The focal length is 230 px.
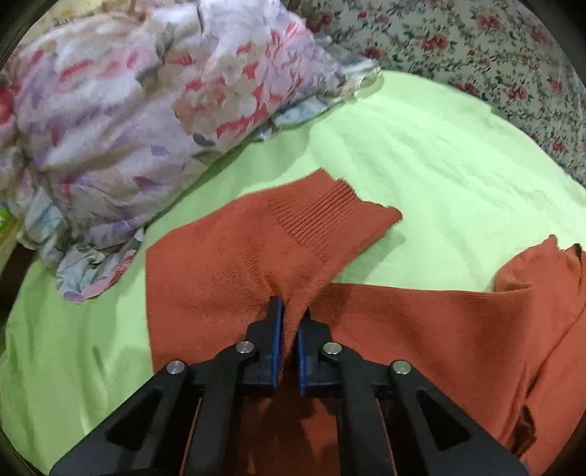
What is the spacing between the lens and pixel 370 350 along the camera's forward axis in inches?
4.34

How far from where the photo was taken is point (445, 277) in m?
0.14

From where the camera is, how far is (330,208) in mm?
150

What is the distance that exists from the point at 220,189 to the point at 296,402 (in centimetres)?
17.1

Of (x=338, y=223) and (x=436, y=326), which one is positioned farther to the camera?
(x=338, y=223)

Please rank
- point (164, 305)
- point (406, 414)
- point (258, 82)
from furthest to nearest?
point (258, 82)
point (164, 305)
point (406, 414)

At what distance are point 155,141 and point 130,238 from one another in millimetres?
86

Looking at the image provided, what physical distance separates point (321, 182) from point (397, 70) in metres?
0.28

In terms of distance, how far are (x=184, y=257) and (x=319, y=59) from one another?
27.6 cm

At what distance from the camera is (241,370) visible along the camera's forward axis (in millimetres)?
69

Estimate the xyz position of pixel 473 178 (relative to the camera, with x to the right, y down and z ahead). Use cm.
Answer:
(20.5, -7.5, 18.3)

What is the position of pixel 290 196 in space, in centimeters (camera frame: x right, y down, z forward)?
(0.1, -3.6, 16.2)

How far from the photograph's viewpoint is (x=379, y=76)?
0.774ft

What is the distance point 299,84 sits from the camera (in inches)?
7.98

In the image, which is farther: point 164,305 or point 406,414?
point 164,305

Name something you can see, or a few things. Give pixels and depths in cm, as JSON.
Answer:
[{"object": "floral quilt", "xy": [128, 109], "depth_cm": 11.1}, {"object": "light green sheet", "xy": [421, 147], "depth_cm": 19.6}]

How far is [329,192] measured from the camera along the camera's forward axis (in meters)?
0.16

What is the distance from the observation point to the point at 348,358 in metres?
0.07
